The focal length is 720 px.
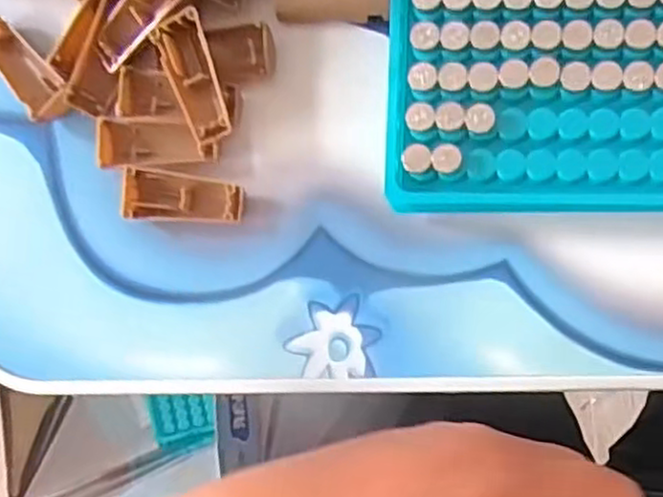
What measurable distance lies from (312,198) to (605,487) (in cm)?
17.4

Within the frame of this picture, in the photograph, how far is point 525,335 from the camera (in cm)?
28.4

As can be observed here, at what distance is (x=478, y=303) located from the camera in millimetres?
290

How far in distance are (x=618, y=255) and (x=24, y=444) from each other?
2.243 feet

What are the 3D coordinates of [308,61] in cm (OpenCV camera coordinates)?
(-0.7, -7.7, 32.6)

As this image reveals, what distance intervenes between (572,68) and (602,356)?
0.363ft

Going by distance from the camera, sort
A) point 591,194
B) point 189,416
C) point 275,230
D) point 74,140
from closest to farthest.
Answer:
point 591,194 < point 275,230 < point 74,140 < point 189,416

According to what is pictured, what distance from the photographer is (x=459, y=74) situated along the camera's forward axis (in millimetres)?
287

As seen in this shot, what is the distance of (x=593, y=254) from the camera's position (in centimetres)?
28.1

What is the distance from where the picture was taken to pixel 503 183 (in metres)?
0.28

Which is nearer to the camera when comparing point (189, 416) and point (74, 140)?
point (74, 140)

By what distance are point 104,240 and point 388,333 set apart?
129 millimetres

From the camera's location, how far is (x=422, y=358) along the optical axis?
0.29 meters

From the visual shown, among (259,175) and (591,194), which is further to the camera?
(259,175)

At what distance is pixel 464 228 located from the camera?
0.978 feet

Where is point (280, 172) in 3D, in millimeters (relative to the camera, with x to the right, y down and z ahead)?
(-20, -30, 319)

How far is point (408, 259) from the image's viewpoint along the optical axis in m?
0.30

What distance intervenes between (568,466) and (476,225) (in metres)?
0.13

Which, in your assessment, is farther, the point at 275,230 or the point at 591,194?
the point at 275,230

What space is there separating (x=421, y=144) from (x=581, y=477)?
0.484 ft

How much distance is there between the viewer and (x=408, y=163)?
285mm

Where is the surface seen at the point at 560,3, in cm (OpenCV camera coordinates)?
(8.8, -9.2, 28.3)

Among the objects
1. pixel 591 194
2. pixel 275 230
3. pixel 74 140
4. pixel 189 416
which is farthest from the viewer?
pixel 189 416
